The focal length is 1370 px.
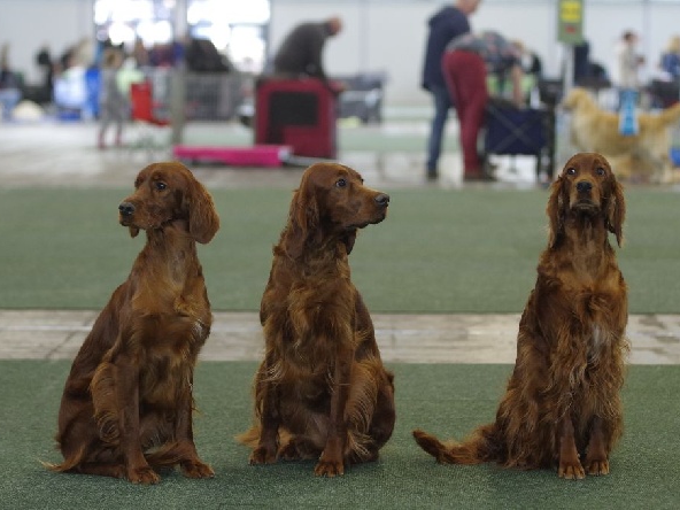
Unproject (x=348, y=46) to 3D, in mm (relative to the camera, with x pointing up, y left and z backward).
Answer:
(6244, -258, -40970)

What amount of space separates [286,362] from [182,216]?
0.55m

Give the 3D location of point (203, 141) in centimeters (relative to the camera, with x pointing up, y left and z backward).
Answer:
(176, 212, -2131)

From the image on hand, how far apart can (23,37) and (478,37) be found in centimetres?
2892

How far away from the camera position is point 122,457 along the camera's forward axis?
3969mm

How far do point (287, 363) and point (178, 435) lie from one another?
0.38 meters

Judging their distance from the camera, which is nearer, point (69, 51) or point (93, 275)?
point (93, 275)

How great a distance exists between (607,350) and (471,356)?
2.01m

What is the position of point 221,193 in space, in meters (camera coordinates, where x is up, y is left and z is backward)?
(0.57, 1.10, -12.68)

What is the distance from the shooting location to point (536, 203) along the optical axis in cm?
1208

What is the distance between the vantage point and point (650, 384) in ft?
17.5

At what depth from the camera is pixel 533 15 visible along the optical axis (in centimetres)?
4033

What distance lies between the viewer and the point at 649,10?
40.4m

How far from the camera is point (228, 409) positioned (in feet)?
16.2

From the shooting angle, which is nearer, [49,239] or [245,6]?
[49,239]

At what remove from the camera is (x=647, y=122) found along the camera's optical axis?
1396 centimetres

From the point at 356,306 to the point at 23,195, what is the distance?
8979 mm

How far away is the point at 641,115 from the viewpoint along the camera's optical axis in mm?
14128

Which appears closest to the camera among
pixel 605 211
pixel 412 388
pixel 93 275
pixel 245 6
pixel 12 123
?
pixel 605 211

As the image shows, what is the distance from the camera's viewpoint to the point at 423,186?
44.6 feet

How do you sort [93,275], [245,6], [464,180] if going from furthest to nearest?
[245,6] → [464,180] → [93,275]

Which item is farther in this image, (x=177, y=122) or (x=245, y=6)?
(x=245, y=6)

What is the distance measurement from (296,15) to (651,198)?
28.6 metres
